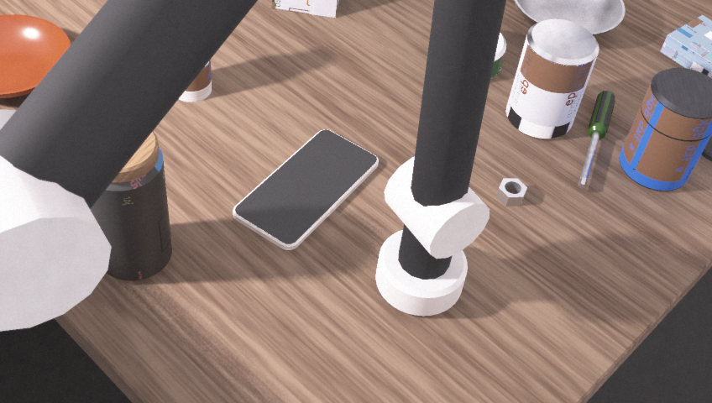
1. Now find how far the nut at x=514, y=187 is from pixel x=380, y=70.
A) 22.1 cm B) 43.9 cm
A
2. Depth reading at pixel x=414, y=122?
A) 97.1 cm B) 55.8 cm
A
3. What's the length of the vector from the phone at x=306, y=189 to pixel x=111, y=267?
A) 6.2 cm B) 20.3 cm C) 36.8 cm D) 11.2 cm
B
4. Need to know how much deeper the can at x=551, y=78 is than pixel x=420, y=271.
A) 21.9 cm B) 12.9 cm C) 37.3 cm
B
